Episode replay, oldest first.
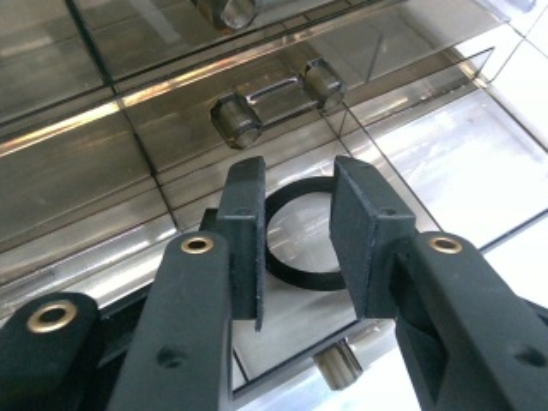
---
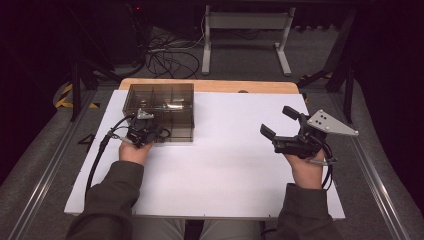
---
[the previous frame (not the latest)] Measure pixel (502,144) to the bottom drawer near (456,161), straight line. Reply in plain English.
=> That's roughly 2.4 cm.
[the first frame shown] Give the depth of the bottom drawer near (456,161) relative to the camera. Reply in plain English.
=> About 15.3 cm.
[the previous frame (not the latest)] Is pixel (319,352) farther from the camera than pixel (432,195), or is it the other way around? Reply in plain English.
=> pixel (432,195)
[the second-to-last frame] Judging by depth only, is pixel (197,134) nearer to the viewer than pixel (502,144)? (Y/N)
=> Y.
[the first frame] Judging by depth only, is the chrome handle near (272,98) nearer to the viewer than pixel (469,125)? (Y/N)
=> Y.
